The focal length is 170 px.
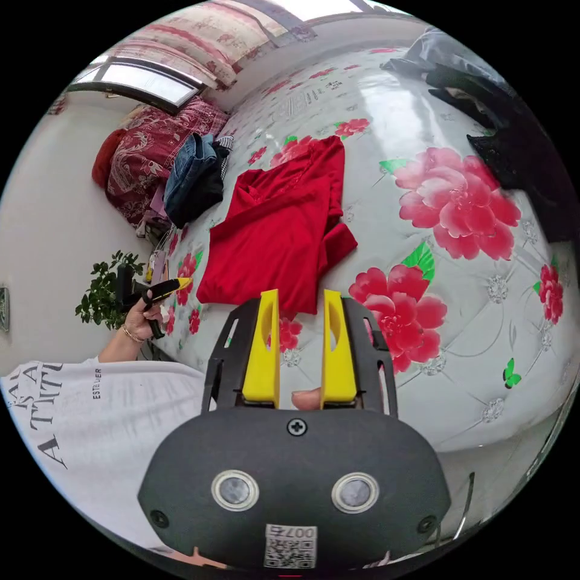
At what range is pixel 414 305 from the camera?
0.175 meters

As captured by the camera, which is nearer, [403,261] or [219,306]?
[403,261]

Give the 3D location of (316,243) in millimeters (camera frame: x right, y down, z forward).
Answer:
(43, -78, 250)

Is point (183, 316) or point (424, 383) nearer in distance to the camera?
point (424, 383)

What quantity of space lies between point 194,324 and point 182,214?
50.4cm

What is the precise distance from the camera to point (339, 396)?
57mm

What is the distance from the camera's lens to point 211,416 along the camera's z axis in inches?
1.79

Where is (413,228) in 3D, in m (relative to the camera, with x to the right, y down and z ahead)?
(0.170, -0.090, 0.183)

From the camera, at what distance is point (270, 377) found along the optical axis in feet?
0.214

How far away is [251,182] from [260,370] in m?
0.506

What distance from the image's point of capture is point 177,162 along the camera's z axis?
485 millimetres

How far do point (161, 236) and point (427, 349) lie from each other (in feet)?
4.652

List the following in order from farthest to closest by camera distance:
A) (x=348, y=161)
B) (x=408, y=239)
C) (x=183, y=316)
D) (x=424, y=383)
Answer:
(x=183, y=316)
(x=348, y=161)
(x=408, y=239)
(x=424, y=383)

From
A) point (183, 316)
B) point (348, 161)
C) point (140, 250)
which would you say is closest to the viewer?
point (348, 161)

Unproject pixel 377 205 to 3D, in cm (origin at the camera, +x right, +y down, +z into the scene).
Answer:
(13.7, -13.5, 21.7)

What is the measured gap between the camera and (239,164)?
0.528 meters

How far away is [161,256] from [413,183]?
1.209 m

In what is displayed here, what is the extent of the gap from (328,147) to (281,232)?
0.231 meters

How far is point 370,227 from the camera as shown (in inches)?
8.70

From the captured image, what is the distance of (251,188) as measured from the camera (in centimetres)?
40.6

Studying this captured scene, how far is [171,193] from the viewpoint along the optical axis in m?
0.533

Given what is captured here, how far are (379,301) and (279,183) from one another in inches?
13.41

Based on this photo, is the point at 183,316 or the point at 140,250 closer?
the point at 183,316
